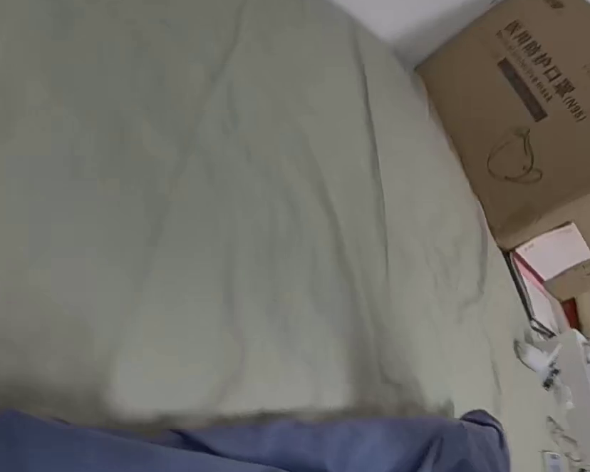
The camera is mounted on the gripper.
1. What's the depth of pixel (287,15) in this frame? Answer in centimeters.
60.2 centimeters
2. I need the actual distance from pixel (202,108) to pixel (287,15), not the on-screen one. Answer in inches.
14.8 inches
